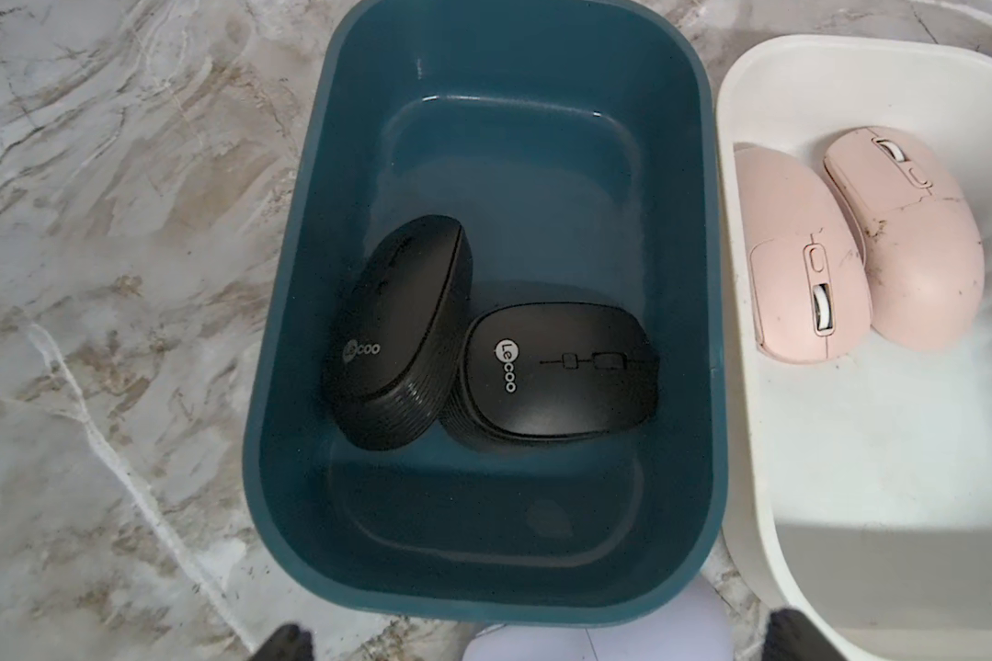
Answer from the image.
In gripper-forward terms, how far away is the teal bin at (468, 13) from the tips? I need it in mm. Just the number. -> 246
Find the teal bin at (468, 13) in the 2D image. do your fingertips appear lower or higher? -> lower
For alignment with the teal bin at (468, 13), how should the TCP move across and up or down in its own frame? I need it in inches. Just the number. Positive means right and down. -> -1.1, -2.8
